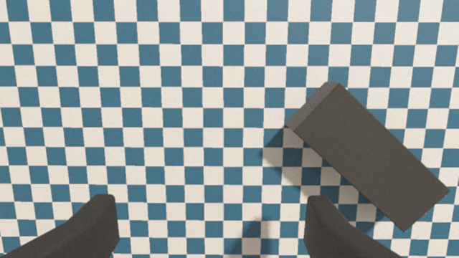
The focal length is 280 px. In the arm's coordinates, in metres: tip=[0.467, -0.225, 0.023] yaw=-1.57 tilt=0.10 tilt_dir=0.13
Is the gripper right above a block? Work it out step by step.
Block: pixel (367, 155)
Where the gripper would land: (215, 192)
Gap right in the image ≈ 0.068 m
Gap up in the image ≈ 0.027 m
Image right, in the arm's axes = (cos(yaw), sin(yaw)) = (cos(-1.57), sin(-1.57)) = (0.001, -1.000)
Image up, in the arm's axes = (-sin(yaw), cos(yaw)) = (1.000, 0.001)
Move = gap right * image right + gap up * image up = 0.068 * (0.001, -1.000) + 0.027 * (1.000, 0.001) = (0.027, -0.068) m
New position = tip + move = (0.467, -0.225) + (0.027, -0.068) = (0.494, -0.293) m
Distance to move = sqrt(0.027^2 + (-0.068)^2) = 0.073 m
Lined up (within 0.02 m)? 0.073 >= 0.02, so no
